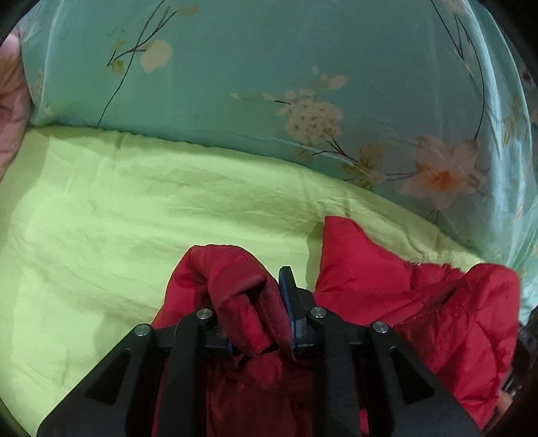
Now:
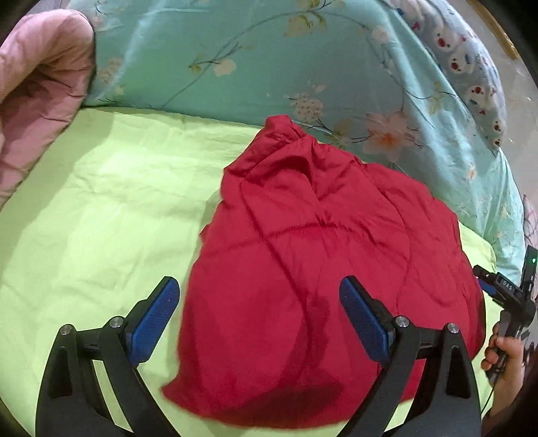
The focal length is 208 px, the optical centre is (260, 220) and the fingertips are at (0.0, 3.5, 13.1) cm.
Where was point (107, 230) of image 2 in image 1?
[37, 319]
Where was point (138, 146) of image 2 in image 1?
[63, 192]
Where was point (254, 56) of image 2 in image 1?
[198, 26]
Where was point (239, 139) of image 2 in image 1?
[189, 178]
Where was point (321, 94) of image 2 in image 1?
[339, 95]
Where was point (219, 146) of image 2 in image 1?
[161, 189]
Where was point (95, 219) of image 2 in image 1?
[27, 302]
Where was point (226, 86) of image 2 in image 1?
[165, 87]
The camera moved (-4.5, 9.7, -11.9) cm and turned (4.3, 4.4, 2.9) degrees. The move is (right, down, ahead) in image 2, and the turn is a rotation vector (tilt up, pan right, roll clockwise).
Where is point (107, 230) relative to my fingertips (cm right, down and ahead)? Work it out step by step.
Same point in image 1: (37, 319)
Lens distortion: too large to triangulate
Depth by eye ≈ 18.2 cm
Right of the camera ≈ -16.7 cm
Down from the camera ≈ 1.1 cm
From the fingertips = (right, down, depth) - fingertips = (-16.7, 1.1, 18.2) - (0.0, 3.5, 13.1) = (-16.7, -2.4, 5.1) cm
Is that point where the fingertips would close? no
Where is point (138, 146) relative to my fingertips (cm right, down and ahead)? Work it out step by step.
Same point in image 1: (63, 192)
Lens distortion: too large to triangulate
Depth by eye ≈ 24.6 cm
Right of the camera ≈ -17.5 cm
Down from the camera ≈ -10.5 cm
From the fingertips = (right, down, depth) - fingertips = (-17.5, -10.5, 24.6) - (0.0, 3.5, 13.1) = (-17.5, -14.0, 11.5) cm
Is that point where the fingertips would close? no
